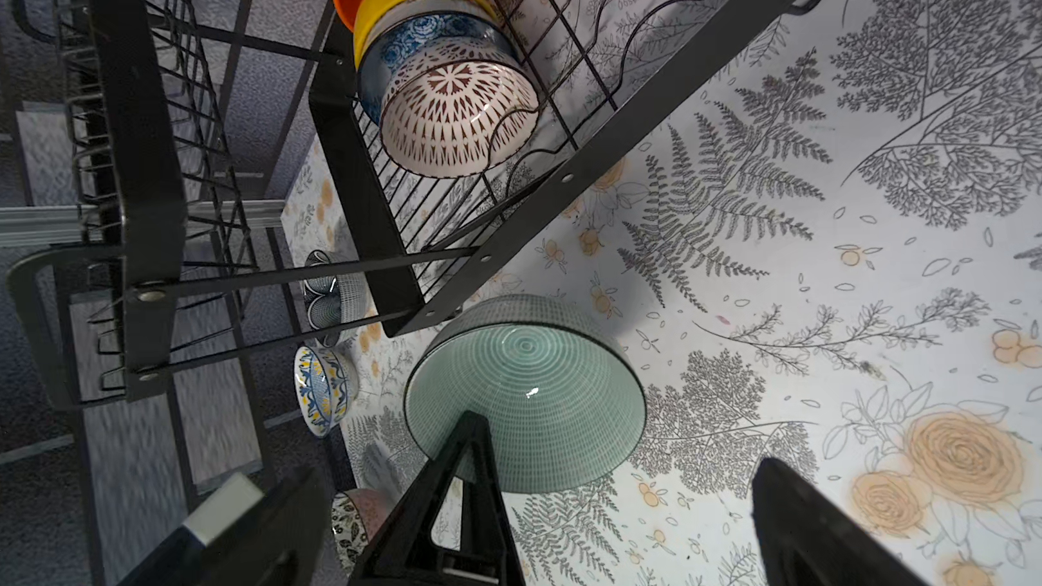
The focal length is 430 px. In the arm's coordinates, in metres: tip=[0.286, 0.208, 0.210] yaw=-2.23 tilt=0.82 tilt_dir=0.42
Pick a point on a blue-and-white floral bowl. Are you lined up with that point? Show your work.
Blue-and-white floral bowl: pixel (429, 27)
Spot straight below the gripper: (787, 307)
Error right in the picture ≈ -0.182 m
Error up in the picture ≈ 0.152 m
Picture right, in the arm's axes = (cos(yaw), sin(yaw)) = (cos(-2.23), sin(-2.23)) = (-0.612, -0.790)
Picture up, in the arm's axes = (-sin(yaw), cos(yaw)) = (0.790, -0.612)
Move = error right × picture right + error up × picture up = -0.182 × (-0.612, -0.790) + 0.152 × (0.790, -0.612) = (0.231, 0.051) m
Goal = tip + move = (0.286, 0.208) + (0.231, 0.051) = (0.517, 0.259) m
Distance to move = √(0.231² + 0.051²) = 0.237 m
Lined up (within 0.02 m)? 0.237 ≥ 0.02, so no
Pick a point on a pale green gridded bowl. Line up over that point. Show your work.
Pale green gridded bowl: pixel (524, 362)
Spot straight below the gripper: (787, 307)
Error right in the picture ≈ -0.108 m
Error up in the picture ≈ -0.033 m
Picture right, in the arm's axes = (cos(yaw), sin(yaw)) = (cos(-2.23), sin(-2.23)) = (-0.612, -0.790)
Picture up, in the arm's axes = (-sin(yaw), cos(yaw)) = (0.790, -0.612)
Move = error right × picture right + error up × picture up = -0.108 × (-0.612, -0.790) + (-0.033) × (0.790, -0.612) = (0.040, 0.106) m
Goal = tip + move = (0.286, 0.208) + (0.040, 0.106) = (0.326, 0.314) m
Distance to move = √(0.040² + 0.106²) = 0.113 m
Lined up before moving (within 0.02 m)? 0.113 ≥ 0.02, so no
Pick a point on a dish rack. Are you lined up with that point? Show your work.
Dish rack: pixel (163, 249)
Spot straight below the gripper: (787, 307)
Error right in the picture ≈ -0.156 m
Error up in the picture ≈ 0.037 m
Picture right, in the arm's axes = (cos(yaw), sin(yaw)) = (cos(-2.23), sin(-2.23)) = (-0.612, -0.790)
Picture up, in the arm's axes = (-sin(yaw), cos(yaw)) = (0.790, -0.612)
Move = error right × picture right + error up × picture up = -0.156 × (-0.612, -0.790) + 0.037 × (0.790, -0.612) = (0.125, 0.101) m
Goal = tip + move = (0.286, 0.208) + (0.125, 0.101) = (0.411, 0.309) m
Distance to move = √(0.125² + 0.101²) = 0.161 m
Lined up (within 0.02 m)? 0.161 ≥ 0.02, so no
